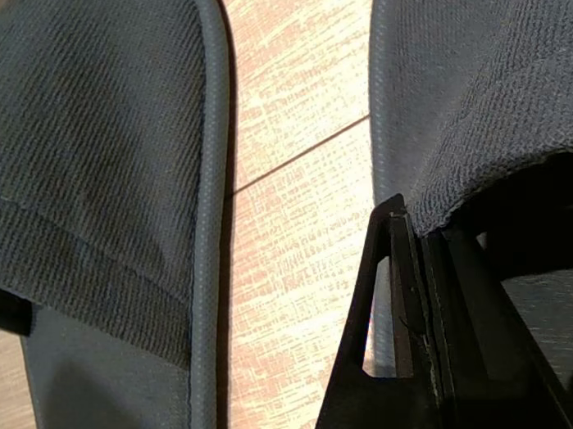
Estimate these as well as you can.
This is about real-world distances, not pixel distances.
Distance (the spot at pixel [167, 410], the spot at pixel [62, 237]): 67 millimeters.
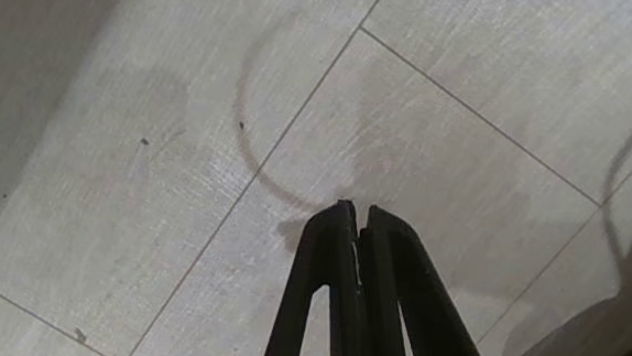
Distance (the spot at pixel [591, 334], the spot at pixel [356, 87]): 242 millimeters.
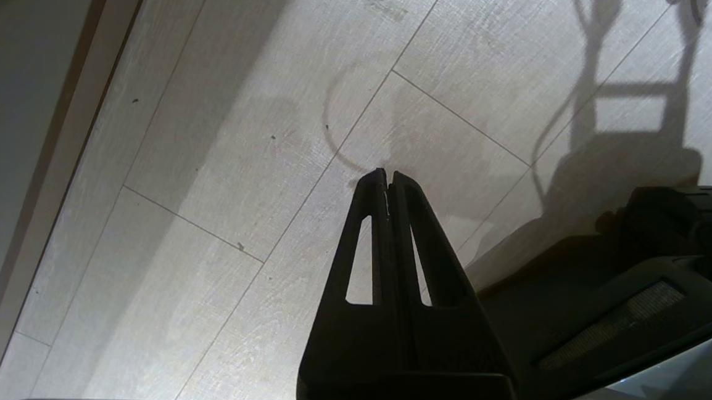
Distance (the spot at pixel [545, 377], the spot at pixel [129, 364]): 575 millimeters.
